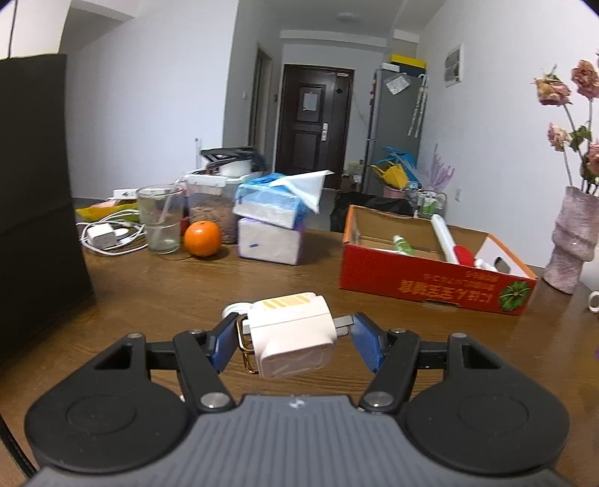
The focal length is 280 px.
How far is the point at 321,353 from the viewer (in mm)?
124

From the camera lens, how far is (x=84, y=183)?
2.83 meters

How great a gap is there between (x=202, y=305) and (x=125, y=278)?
14.1 centimetres

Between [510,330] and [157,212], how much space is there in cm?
58.3

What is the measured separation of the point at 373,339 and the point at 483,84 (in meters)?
1.94

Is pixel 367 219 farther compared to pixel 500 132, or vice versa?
pixel 500 132

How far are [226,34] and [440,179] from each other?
238.5cm

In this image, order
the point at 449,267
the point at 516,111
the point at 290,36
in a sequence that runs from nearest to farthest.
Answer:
the point at 449,267 → the point at 516,111 → the point at 290,36

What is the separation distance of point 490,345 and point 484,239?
32.6 cm

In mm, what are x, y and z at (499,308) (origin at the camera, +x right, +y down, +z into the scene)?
(319, 93, 354)

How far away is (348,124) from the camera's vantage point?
14.031 ft

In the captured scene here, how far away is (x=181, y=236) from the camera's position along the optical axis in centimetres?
50.3

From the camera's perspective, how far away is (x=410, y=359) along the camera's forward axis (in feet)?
0.26

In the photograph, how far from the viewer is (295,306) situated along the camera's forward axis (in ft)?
0.43

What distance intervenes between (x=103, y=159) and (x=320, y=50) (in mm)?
3669

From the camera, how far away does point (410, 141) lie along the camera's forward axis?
8.823 feet

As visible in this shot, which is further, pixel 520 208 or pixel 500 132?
pixel 500 132

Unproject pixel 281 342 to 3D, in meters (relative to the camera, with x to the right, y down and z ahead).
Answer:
(-0.008, 0.041, 0.119)

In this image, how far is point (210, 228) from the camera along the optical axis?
0.44 m

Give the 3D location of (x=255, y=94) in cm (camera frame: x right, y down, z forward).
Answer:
(-58.5, -210.9, 338.0)

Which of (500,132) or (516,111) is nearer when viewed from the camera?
(516,111)

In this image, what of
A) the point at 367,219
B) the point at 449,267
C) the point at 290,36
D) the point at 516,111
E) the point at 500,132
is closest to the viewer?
the point at 449,267

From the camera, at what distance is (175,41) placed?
2083 mm
